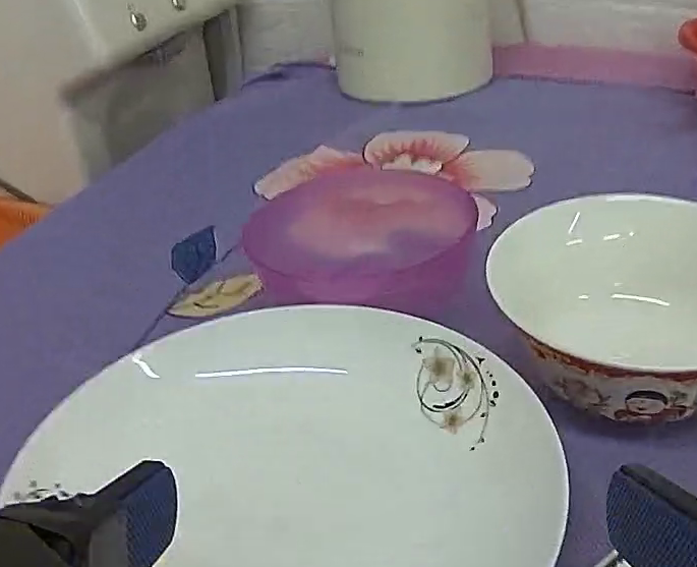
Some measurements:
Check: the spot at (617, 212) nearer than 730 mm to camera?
Yes
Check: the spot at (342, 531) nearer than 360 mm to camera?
Yes
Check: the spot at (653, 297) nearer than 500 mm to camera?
Yes
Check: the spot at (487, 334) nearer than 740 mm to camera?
Yes
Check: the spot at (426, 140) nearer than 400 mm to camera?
No
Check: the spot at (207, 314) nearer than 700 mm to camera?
Yes
